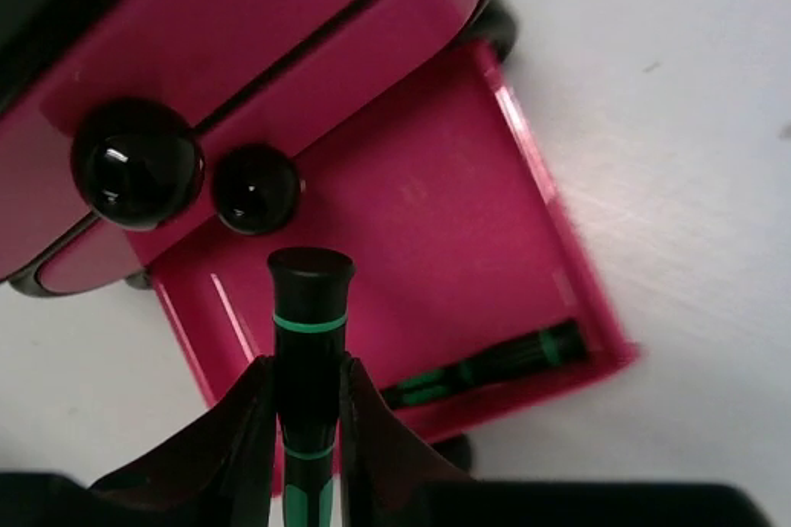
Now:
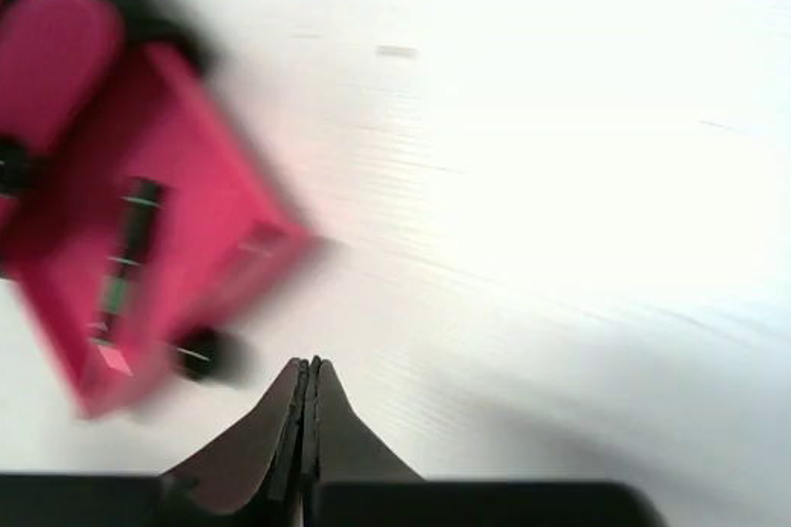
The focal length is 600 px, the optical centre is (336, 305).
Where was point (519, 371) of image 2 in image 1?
out of view
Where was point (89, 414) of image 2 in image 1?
hidden
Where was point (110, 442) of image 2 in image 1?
hidden
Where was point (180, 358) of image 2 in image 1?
hidden
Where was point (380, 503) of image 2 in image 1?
on the gripper
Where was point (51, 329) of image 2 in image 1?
[210, 375]
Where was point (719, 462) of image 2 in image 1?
out of view
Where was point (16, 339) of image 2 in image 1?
[115, 347]
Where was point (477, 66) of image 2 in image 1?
out of view
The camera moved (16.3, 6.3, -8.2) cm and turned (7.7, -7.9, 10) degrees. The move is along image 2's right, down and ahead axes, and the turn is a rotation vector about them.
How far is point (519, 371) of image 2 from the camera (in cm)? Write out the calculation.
In image 1: out of view, so can't triangulate
Depth by eye: about 26.3 cm
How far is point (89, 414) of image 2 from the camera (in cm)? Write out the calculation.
In image 1: hidden, so can't triangulate
Depth by eye: about 34.9 cm
